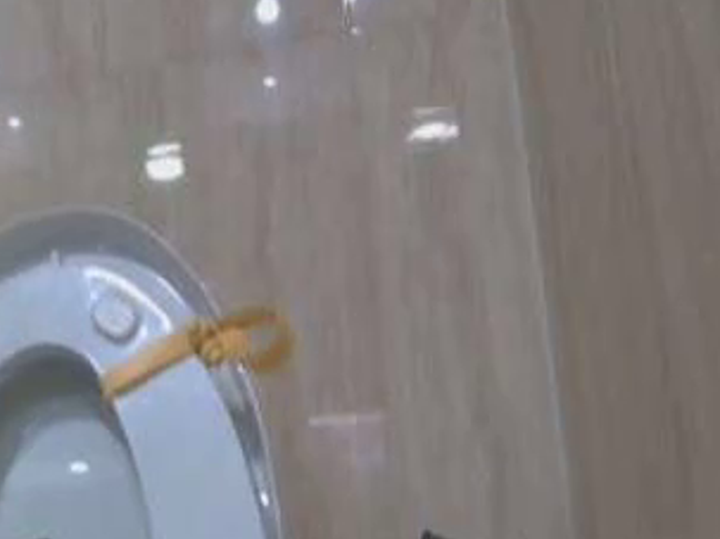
quick check: point x=580, y=297 or point x=683, y=471 closer to cam? -> That would be point x=683, y=471.
Tell me how far into the scene point x=578, y=169 sits, measured from the camera. -> It's about 73.5cm away.
farther from camera: point x=108, y=224 than point x=573, y=20? -> no
Camera distance of point x=711, y=198? -> Maybe 51.6cm.
Calculate the distance from point x=683, y=471 to point x=578, y=169. -> I get 24.4cm.
How far is point x=706, y=447 from me, looking through this camera? -> About 52.5cm from the camera.
